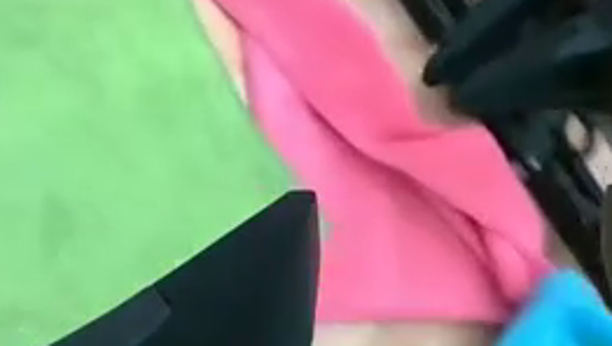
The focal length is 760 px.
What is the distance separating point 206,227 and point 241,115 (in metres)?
0.07

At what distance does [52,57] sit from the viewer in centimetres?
34.0

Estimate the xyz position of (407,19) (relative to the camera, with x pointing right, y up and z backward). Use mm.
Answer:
(78, 116, -564)

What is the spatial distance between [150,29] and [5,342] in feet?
0.55

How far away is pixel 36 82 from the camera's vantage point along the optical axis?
33.0 centimetres

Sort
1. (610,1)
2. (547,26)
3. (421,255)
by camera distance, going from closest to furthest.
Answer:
(610,1) → (547,26) → (421,255)

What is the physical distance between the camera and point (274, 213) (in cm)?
9.8

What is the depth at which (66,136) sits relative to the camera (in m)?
0.33

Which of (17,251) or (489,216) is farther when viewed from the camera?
(489,216)

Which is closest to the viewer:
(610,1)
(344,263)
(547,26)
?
(610,1)

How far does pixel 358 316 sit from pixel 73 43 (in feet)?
0.63

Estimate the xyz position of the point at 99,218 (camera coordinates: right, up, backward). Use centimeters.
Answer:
(-8.4, -1.8, -32.6)

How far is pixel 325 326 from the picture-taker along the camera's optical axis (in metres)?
0.39

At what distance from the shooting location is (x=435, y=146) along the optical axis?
45.8cm

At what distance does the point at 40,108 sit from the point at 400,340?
8.64 inches

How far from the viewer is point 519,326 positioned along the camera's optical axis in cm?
45.8

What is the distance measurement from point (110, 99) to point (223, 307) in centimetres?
29.6

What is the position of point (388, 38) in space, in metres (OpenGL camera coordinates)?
(0.060, 0.097, -0.535)

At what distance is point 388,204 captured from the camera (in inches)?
17.45

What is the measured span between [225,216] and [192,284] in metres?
0.29

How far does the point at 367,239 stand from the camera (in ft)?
1.39

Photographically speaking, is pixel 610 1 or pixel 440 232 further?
pixel 440 232

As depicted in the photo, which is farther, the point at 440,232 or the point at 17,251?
the point at 440,232
